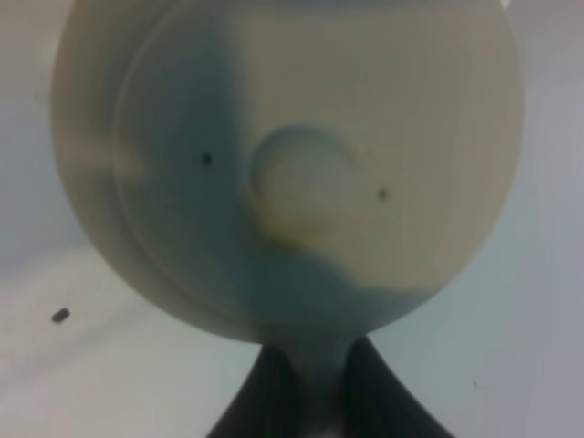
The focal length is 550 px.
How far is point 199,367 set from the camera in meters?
0.32

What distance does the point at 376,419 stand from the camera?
85 millimetres

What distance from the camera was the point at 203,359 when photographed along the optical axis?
320mm

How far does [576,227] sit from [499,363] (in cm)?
9.2

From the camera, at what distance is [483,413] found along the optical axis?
0.34m

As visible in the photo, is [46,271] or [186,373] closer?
[46,271]

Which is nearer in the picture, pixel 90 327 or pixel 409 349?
pixel 90 327

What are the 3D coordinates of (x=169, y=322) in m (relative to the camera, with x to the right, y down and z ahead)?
(-0.060, 0.050, 0.274)

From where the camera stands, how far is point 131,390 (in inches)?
11.29

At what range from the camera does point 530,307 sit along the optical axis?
1.073 feet

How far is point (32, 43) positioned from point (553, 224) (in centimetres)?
27.6

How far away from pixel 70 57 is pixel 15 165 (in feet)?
0.13

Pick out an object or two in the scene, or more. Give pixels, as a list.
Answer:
- brown teapot (292, 164)

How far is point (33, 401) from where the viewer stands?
0.24m

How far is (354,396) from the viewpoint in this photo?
98mm

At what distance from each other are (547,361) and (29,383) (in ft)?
0.93

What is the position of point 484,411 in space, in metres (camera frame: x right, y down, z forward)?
(0.120, 0.117, 0.343)

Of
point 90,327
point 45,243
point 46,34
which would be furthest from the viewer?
point 90,327
